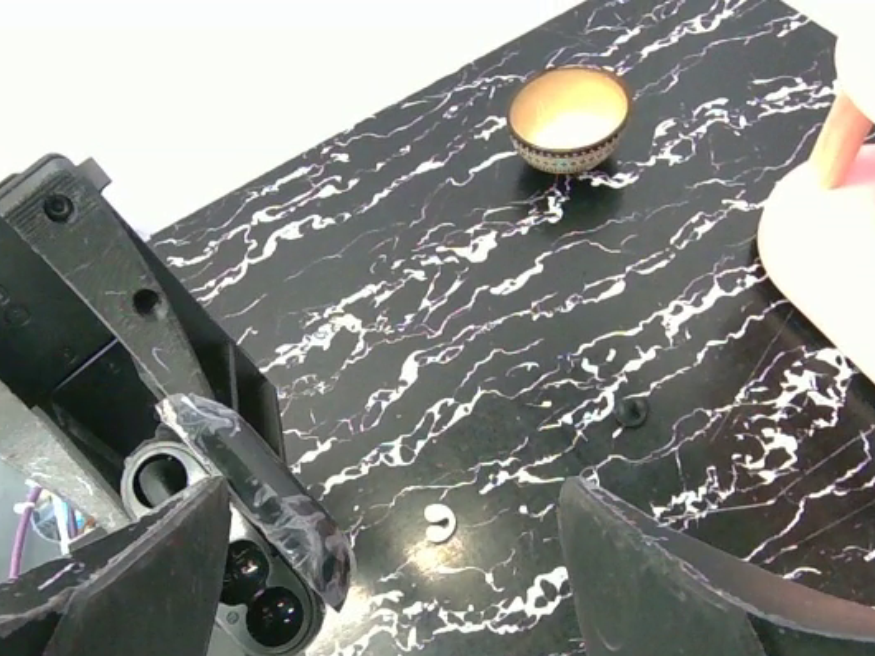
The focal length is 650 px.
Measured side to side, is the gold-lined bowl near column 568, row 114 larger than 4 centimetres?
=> Yes.
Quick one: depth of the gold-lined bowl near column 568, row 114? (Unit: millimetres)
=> 603
